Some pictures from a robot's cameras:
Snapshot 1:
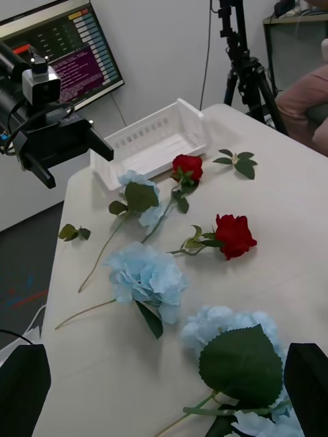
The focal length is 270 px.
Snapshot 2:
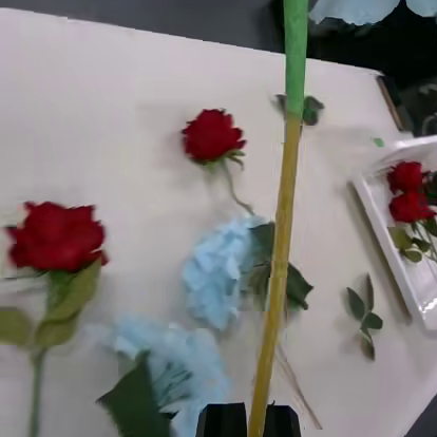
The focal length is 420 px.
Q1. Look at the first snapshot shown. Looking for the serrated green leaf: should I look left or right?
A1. Right.

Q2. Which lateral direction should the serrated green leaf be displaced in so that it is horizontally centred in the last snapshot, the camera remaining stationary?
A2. Right.

